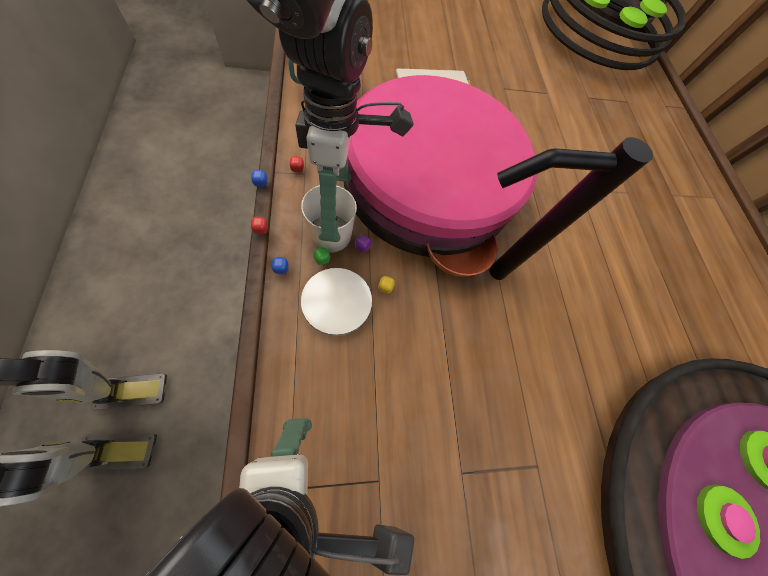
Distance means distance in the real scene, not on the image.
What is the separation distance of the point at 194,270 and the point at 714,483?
164.5 centimetres

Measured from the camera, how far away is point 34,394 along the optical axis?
2.261 ft

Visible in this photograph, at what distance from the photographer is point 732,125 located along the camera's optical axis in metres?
1.137

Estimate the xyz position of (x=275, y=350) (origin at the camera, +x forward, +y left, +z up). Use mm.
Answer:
(516, 179, -103)

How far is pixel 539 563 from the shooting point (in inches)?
18.03

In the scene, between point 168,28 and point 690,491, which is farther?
point 168,28

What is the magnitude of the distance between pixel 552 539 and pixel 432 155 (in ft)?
2.137

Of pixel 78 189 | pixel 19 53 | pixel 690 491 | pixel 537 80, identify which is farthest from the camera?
pixel 78 189

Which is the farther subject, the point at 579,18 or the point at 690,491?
the point at 579,18

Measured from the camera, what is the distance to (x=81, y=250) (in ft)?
4.334

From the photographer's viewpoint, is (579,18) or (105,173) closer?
(579,18)

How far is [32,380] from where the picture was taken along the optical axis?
0.662m

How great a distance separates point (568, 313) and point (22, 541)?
1.692m

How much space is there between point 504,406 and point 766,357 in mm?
605

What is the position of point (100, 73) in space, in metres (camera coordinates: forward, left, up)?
(1.536, 1.394, 1.054)

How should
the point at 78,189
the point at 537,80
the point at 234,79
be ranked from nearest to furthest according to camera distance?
the point at 537,80, the point at 78,189, the point at 234,79

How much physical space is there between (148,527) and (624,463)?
136.2 centimetres

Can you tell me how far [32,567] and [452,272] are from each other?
5.011 feet

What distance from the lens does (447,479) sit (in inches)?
18.96

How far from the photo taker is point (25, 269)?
1.167 m

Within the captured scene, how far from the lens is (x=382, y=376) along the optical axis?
1.722 feet

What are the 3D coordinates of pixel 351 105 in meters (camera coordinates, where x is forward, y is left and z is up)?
(0.369, 0.038, 0.216)

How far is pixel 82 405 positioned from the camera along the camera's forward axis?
1.119m
